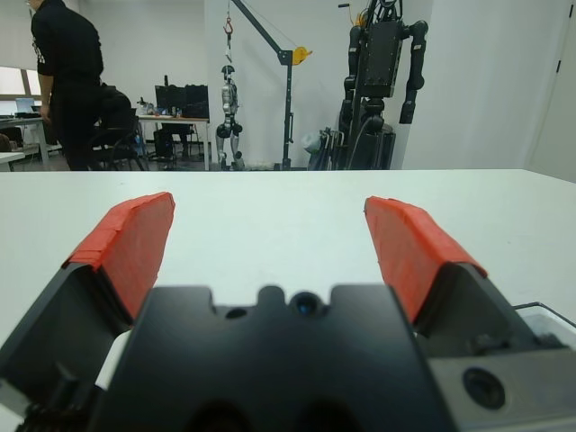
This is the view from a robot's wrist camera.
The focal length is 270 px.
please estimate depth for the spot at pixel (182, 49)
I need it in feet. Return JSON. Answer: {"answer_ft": 11.7}
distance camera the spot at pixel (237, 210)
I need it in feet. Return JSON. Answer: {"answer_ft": 1.5}
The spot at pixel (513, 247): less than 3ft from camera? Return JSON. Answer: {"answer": true}
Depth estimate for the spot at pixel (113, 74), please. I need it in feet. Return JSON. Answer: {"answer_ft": 12.0}
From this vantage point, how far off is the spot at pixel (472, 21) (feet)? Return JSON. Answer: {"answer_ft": 5.4}
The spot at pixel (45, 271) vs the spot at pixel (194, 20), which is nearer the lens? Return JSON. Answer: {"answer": "spot at pixel (45, 271)"}
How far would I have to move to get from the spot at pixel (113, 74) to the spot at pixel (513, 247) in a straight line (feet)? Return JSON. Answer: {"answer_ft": 15.1}
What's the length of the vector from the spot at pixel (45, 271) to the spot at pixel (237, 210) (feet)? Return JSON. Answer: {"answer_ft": 0.9}
